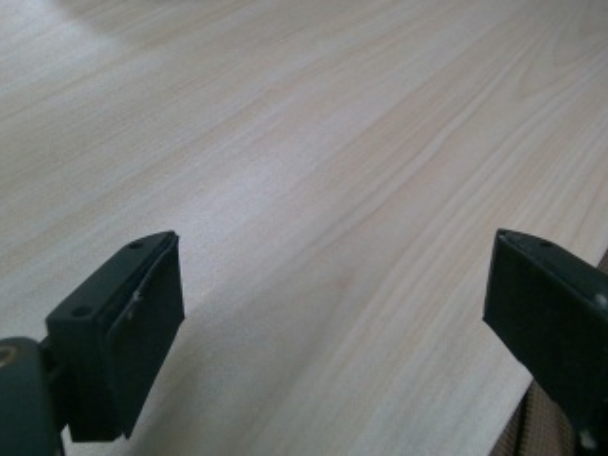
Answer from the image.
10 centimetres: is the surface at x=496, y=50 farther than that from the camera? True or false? true
